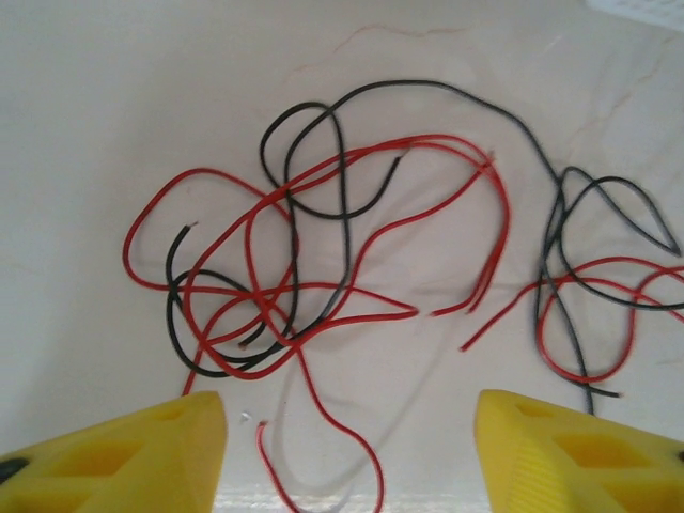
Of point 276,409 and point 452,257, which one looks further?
point 452,257

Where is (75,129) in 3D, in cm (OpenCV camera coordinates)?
(-15.2, -7.1, 23.6)

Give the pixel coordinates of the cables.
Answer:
(310,257)

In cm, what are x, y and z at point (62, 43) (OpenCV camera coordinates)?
(-16.1, -12.2, 24.0)

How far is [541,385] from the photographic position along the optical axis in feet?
0.848

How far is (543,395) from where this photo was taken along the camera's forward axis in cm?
25.8

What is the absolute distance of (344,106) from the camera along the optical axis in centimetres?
25.9

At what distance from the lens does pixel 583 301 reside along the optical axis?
0.879 ft

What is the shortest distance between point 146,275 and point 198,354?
53 mm

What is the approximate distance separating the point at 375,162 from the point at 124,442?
21.4cm

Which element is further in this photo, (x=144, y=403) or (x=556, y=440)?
(x=144, y=403)

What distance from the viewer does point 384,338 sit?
0.248 m

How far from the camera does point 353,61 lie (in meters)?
0.263

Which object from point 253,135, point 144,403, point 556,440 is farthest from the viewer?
point 253,135

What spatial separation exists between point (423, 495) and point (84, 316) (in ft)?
0.707

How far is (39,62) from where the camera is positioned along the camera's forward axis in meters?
0.237

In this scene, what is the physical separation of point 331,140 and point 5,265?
193mm

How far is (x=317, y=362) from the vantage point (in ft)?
0.792
